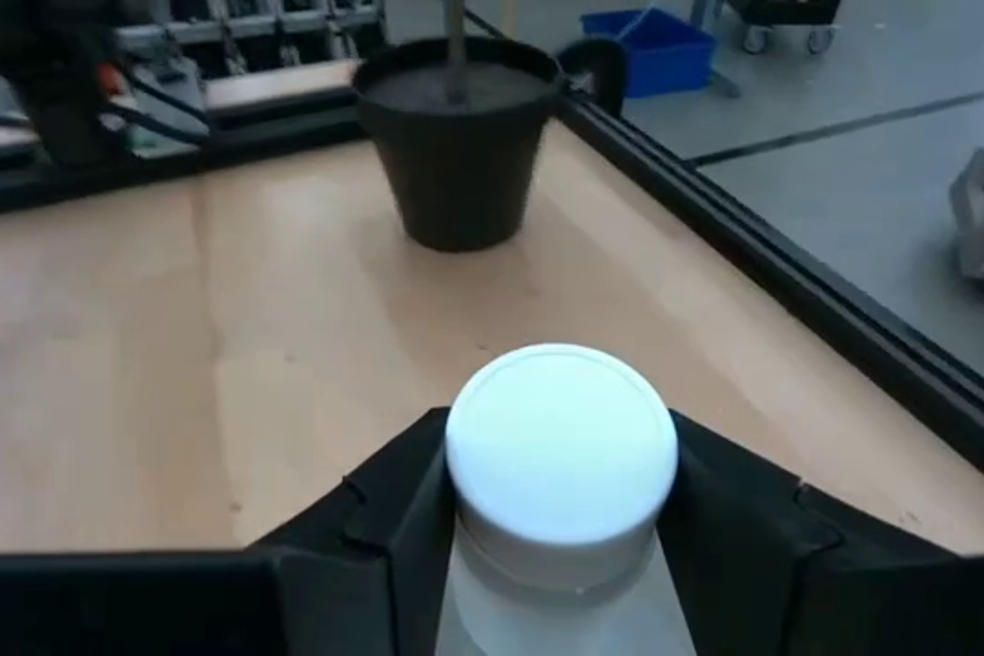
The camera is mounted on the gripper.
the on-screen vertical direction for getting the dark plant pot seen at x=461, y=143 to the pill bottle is down
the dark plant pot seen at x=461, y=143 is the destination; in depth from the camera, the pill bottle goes farther
